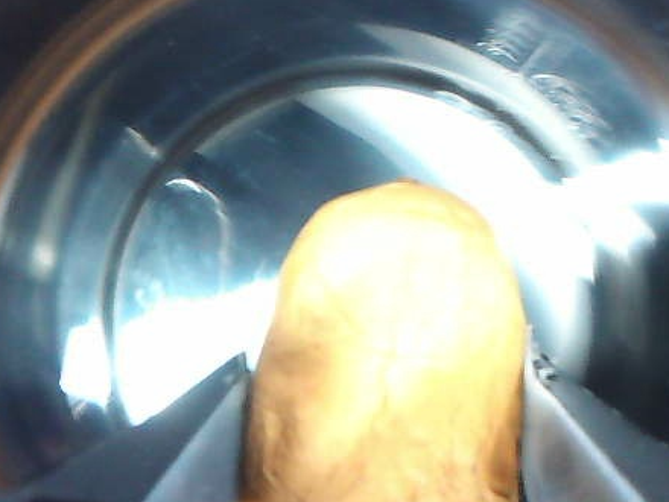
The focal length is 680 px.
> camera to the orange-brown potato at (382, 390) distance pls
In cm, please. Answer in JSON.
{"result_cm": 10.1}
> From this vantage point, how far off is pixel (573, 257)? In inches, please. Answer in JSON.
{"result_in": 7.7}
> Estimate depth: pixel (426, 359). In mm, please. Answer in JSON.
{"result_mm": 103}
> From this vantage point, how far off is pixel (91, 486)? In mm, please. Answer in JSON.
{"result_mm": 84}
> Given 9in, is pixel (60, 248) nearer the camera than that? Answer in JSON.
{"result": true}
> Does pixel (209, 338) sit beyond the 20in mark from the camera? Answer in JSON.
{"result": false}
